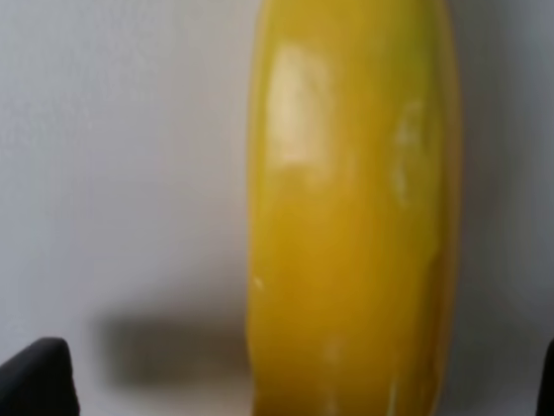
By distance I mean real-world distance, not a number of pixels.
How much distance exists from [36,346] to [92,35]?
0.058 metres

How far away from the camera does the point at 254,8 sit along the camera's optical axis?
10.4 cm

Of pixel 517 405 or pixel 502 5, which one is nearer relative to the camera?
pixel 502 5

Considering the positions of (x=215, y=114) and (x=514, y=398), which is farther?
(x=514, y=398)

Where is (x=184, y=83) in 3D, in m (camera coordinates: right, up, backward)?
(-0.017, 0.022, -0.109)

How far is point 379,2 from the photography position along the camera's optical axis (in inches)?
3.26

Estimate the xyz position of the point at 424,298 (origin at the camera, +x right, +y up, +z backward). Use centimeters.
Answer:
(2.3, -1.4, -9.5)

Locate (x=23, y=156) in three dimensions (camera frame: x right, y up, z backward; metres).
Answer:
(-0.047, 0.010, -0.113)

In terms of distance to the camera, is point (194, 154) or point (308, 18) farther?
point (194, 154)

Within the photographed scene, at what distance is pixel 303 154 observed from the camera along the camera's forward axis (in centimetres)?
8.8

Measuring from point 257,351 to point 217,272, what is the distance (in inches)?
1.00

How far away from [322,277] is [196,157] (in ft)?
0.122

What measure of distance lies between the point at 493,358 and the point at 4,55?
0.389ft

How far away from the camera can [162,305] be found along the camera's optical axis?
128 millimetres

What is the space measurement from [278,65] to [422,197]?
0.094 ft

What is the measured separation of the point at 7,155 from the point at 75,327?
0.039 metres

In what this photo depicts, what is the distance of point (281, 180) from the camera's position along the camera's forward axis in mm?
91

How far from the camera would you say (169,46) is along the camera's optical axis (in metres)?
0.105

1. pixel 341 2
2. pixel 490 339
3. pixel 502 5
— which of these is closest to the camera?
pixel 341 2

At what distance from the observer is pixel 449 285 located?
0.327 ft

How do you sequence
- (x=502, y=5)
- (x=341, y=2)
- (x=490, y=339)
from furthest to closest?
1. (x=490, y=339)
2. (x=502, y=5)
3. (x=341, y=2)

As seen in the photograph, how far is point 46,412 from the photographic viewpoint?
0.113 metres

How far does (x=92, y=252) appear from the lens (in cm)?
12.2
